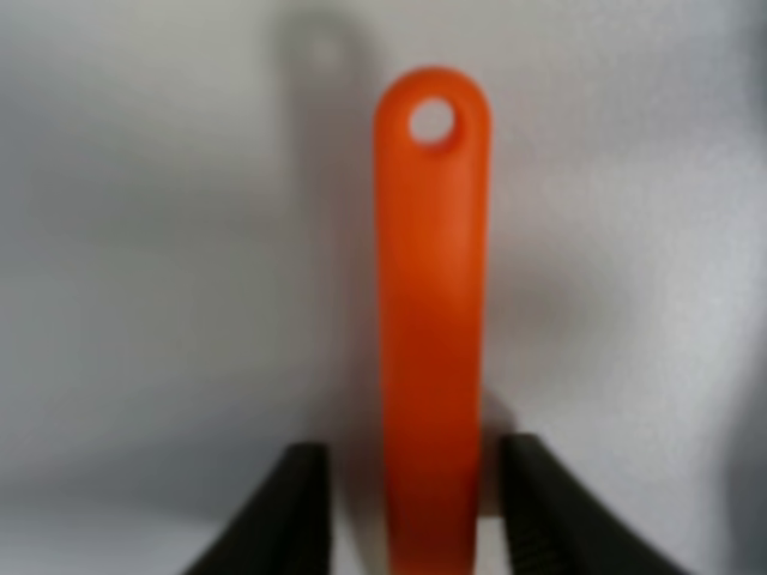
<question>What's the distance from the claw tips to the orange handle at (432, 301)?</question>
<answer>Around 4.1 cm, I'd say.</answer>
